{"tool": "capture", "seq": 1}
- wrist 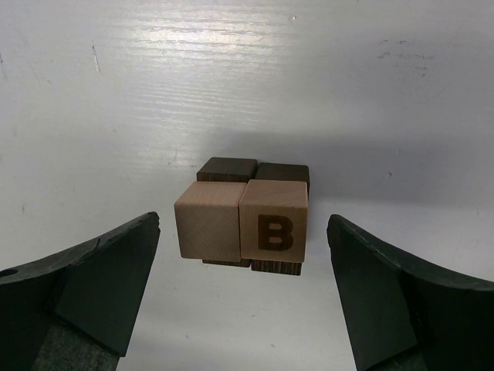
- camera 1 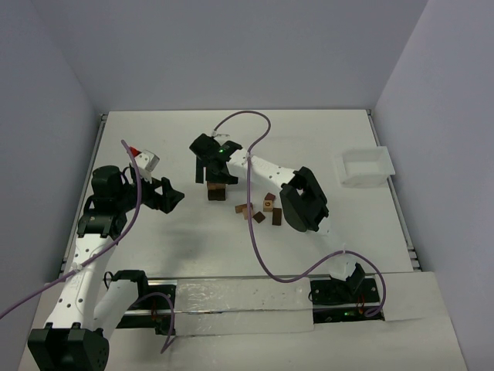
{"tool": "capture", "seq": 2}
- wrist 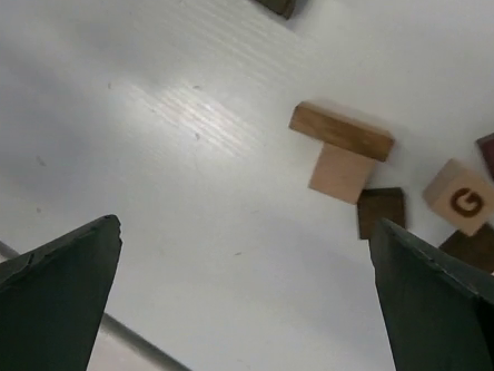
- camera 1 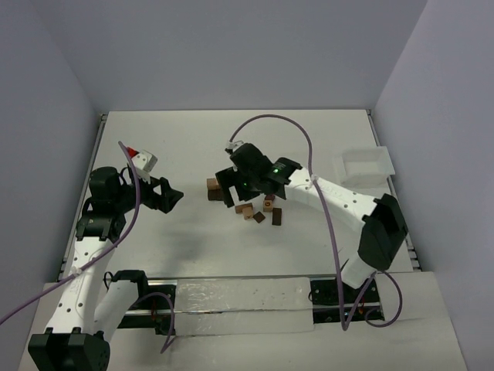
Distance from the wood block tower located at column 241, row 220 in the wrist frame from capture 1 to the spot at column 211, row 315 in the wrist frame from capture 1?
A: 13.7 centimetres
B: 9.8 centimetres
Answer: A
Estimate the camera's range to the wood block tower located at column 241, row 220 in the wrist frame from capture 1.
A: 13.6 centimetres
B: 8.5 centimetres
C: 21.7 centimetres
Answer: A
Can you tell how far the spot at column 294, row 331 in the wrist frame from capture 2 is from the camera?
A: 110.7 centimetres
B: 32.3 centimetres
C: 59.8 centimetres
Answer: B
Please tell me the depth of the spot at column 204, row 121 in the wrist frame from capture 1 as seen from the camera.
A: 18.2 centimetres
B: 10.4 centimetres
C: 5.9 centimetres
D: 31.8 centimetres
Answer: A
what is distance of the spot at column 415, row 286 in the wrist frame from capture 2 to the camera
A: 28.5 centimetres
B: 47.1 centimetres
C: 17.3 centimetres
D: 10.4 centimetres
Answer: D
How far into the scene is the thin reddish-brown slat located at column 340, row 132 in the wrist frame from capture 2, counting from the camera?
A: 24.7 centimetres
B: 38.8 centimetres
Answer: A
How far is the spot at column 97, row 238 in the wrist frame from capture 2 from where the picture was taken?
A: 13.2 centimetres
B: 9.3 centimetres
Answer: A
